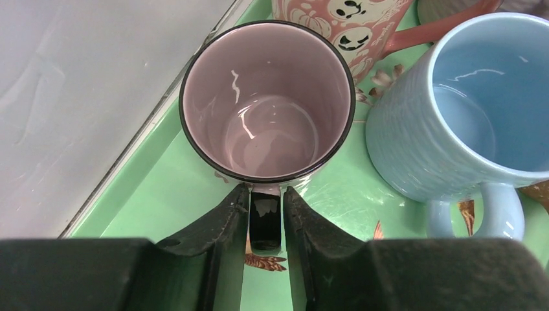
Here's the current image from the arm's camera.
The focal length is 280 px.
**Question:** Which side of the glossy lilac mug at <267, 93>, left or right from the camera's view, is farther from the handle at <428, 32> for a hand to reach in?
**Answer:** left

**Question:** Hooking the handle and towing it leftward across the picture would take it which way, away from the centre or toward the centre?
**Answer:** toward the centre

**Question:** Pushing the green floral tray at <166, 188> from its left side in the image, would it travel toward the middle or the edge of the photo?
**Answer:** the middle

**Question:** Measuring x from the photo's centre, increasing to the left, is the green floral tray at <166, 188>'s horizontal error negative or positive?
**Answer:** positive

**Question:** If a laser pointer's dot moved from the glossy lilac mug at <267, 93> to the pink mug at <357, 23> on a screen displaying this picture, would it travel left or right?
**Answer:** right

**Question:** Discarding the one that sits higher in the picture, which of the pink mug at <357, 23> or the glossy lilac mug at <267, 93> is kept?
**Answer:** the glossy lilac mug

